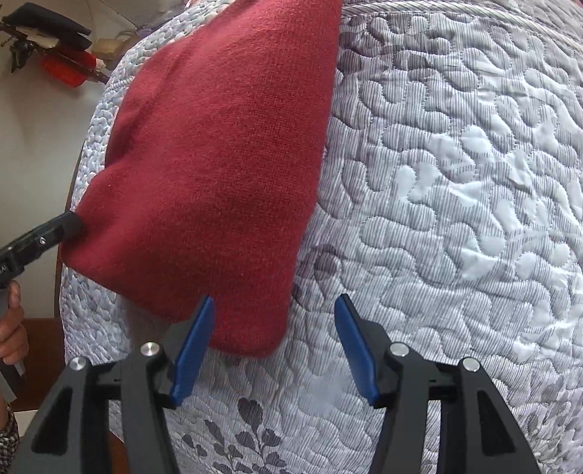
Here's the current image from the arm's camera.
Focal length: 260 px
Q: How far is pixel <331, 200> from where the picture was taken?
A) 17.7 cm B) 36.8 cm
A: B)
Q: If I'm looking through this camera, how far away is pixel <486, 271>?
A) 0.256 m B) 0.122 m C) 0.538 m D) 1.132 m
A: A)
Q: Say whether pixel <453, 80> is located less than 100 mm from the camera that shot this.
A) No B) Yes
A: A)
